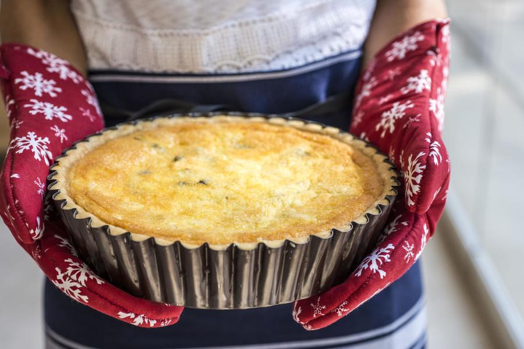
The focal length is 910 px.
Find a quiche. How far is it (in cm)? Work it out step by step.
Location: (223, 206)
Opposite edges: (54, 203), (389, 209)
Apparent span = √((389 − 54)² + (209 − 203)²) = 335 px
True span ≈ 23.8 cm
Depth = focal length × true span ÷ apparent span = 910 × 23.8 ÷ 335 = 64.7 cm
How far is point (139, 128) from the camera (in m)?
0.75
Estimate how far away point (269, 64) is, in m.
0.79
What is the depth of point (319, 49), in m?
0.80
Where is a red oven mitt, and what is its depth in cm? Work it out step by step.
Location: (411, 150)
Opposite edges: (344, 315), (430, 22)
Apparent span = √((430 − 344)² + (315 − 22)²) = 305 px
True span ≈ 22.7 cm
Depth = focal length × true span ÷ apparent span = 910 × 22.7 ÷ 305 = 67.7 cm
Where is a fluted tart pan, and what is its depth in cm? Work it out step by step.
Location: (228, 260)
Opposite edges: (71, 237), (374, 243)
Apparent span = √((374 − 71)² + (243 − 237)²) = 303 px
True span ≈ 20.6 cm
Depth = focal length × true span ÷ apparent span = 910 × 20.6 ÷ 303 = 61.9 cm
